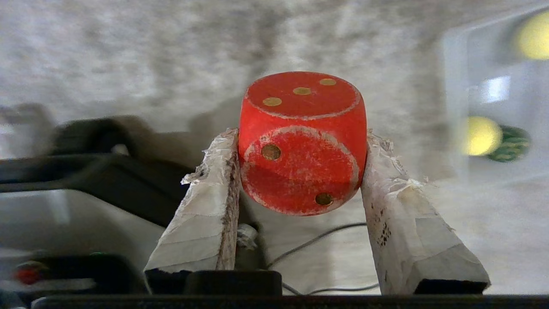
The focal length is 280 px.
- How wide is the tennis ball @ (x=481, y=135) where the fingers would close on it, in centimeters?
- Around 6.2cm
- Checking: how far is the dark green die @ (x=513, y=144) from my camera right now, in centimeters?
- Around 45.1cm
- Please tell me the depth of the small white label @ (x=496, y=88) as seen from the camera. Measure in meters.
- Around 0.450m
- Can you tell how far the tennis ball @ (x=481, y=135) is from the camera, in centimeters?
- Around 44.0cm
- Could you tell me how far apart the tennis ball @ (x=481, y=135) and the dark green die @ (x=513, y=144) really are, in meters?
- Around 0.064m
